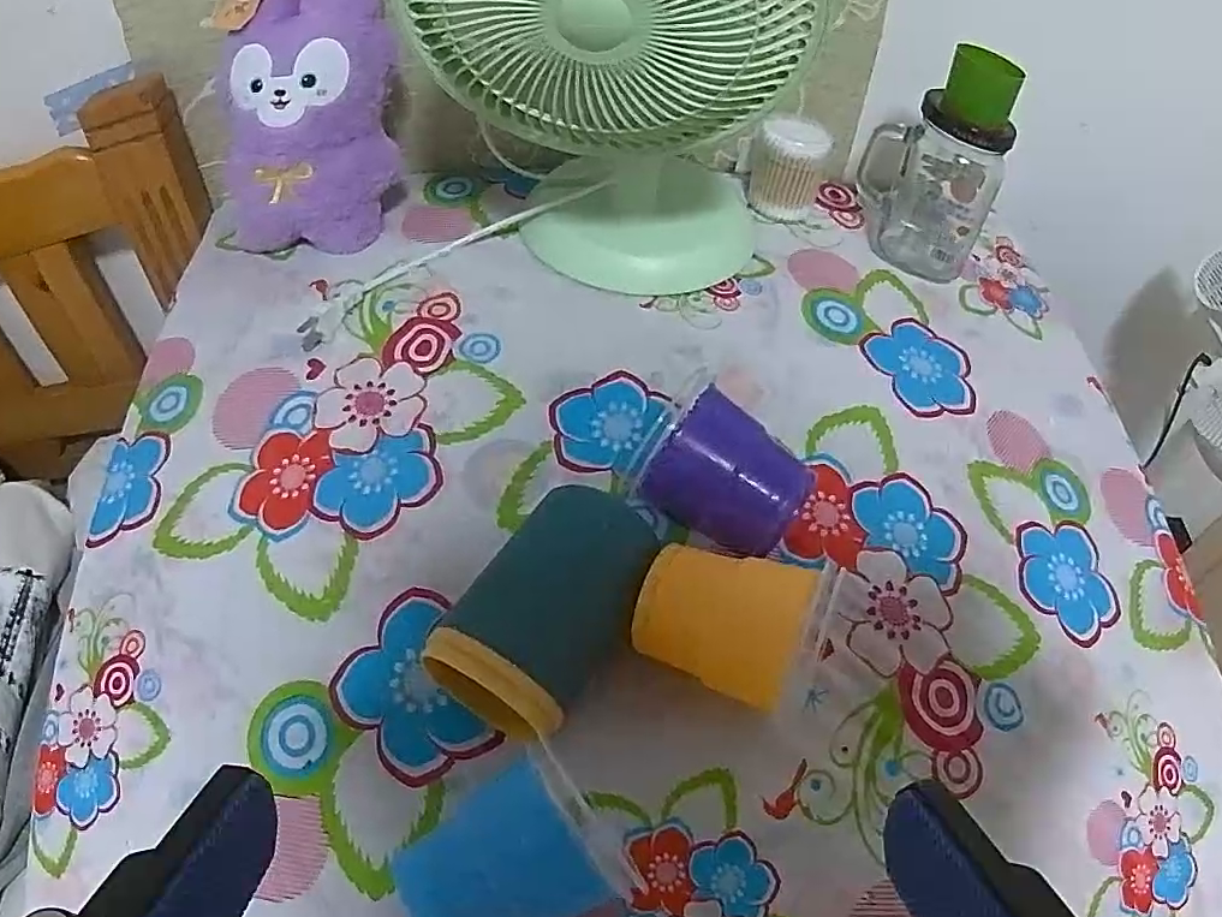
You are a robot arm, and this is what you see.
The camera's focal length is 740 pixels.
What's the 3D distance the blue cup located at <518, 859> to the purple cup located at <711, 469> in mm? 195 mm.
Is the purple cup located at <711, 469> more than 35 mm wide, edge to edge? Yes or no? Yes.
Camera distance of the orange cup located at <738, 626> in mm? 297 mm.
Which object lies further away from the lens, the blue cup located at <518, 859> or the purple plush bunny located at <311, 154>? The purple plush bunny.
